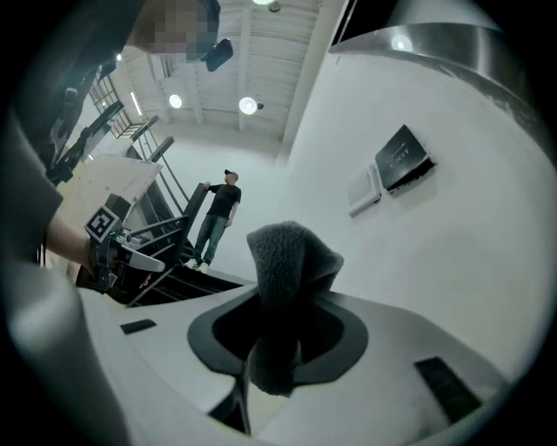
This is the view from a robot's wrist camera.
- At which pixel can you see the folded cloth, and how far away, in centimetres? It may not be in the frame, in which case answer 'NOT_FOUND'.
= (283,260), 9 cm
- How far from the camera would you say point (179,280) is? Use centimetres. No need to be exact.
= 122
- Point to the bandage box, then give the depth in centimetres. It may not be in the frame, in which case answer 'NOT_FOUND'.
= NOT_FOUND
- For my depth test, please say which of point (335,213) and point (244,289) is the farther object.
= point (335,213)
